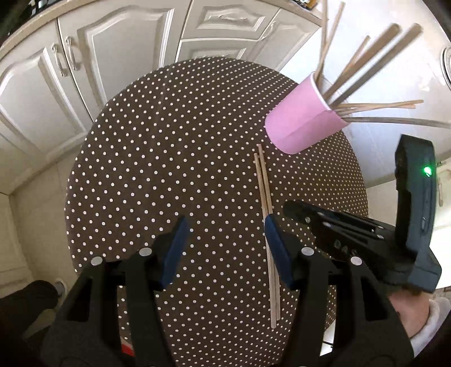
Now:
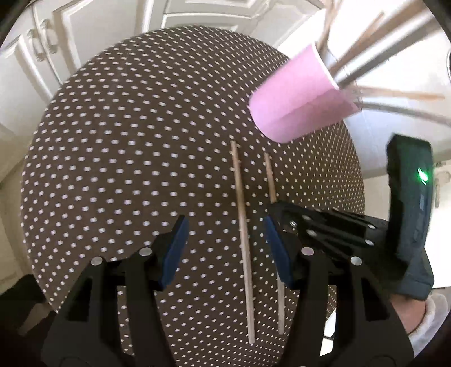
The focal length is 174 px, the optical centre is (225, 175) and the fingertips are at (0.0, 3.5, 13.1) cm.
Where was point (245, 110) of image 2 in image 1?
[261, 129]
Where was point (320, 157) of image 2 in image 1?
[324, 165]
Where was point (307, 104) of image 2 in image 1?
[309, 122]
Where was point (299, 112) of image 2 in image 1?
[303, 129]
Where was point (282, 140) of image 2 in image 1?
[292, 151]
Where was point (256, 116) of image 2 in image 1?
[270, 133]
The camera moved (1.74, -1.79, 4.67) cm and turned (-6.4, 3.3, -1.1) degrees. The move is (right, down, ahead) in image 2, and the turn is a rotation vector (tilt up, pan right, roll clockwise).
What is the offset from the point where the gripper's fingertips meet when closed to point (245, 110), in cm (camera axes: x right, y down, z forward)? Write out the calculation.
Match in image 1: (261, 129)
Lens distortion: small
Corrected for the turn = (261, 129) rotated by (6.4, -3.3, 1.1) degrees = (253, 109)
Disparity in x = 253 - 245 = 8 px, too small to triangulate
Estimated depth: about 18.1 cm
Right of the camera: about 2.2 cm
Down from the camera: about -7.1 cm
From the fingertips = (right, down, depth) - fingertips = (2.2, -7.1, 18.1) - (0.0, 3.5, 13.1) = (2.2, -10.6, 5.0) cm
Between the fingers? no
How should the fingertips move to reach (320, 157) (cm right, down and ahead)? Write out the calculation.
Match in image 1: (324, 165)
Lens distortion: too large to triangulate
Estimated depth: about 22.6 cm
Right of the camera: about 13.9 cm
Down from the camera: about -2.6 cm
From the fingertips = (right, down, depth) - fingertips = (13.9, -2.6, 22.6) - (0.0, 3.5, 13.1) = (13.9, -6.1, 9.5) cm
Between the fingers? no
